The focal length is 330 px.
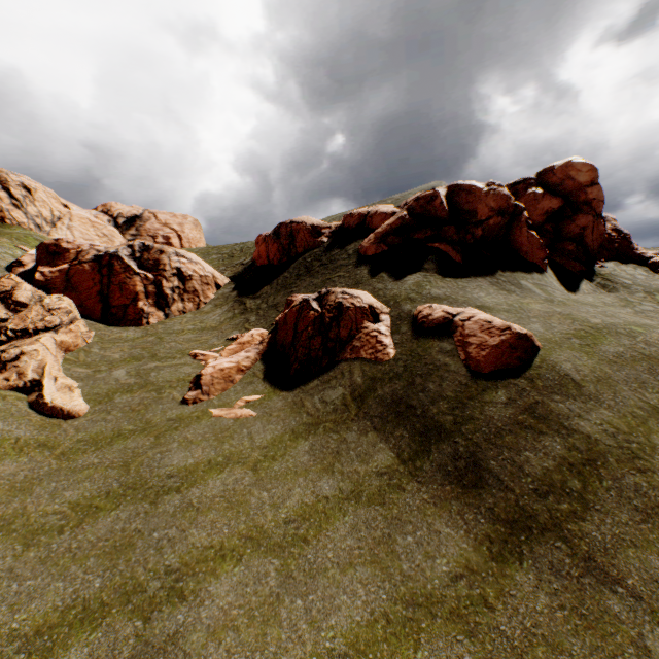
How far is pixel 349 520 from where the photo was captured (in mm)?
9008

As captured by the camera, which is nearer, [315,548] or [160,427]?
[315,548]

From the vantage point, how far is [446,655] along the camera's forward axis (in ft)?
21.1

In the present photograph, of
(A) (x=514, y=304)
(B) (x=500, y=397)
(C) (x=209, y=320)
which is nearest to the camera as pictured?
(B) (x=500, y=397)

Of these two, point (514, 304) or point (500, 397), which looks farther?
point (514, 304)

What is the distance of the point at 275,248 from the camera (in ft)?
90.7

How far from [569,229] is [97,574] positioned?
32.8 meters

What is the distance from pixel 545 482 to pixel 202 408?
1232 cm

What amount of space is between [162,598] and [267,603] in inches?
95.4

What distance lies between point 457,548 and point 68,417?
1471cm

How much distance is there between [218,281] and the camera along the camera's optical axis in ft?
91.2

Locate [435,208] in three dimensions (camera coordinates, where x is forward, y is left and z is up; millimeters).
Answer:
(20828, -6672, 7648)

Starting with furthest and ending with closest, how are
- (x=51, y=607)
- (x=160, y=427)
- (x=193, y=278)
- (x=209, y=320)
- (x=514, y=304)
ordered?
1. (x=193, y=278)
2. (x=209, y=320)
3. (x=514, y=304)
4. (x=160, y=427)
5. (x=51, y=607)

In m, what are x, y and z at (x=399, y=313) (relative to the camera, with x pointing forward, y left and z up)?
(15.80, -3.33, 0.77)

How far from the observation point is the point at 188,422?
43.1 ft

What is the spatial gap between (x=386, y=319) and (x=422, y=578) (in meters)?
10.3

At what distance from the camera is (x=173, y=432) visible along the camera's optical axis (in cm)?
1259

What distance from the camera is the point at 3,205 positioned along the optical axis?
3894 cm

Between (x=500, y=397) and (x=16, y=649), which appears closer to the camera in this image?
(x=16, y=649)

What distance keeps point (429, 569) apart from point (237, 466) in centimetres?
642

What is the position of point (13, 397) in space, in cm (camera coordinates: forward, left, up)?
(1325, 1269, -275)

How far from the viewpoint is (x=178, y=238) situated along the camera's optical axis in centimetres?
5425

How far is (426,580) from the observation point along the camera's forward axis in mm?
7555
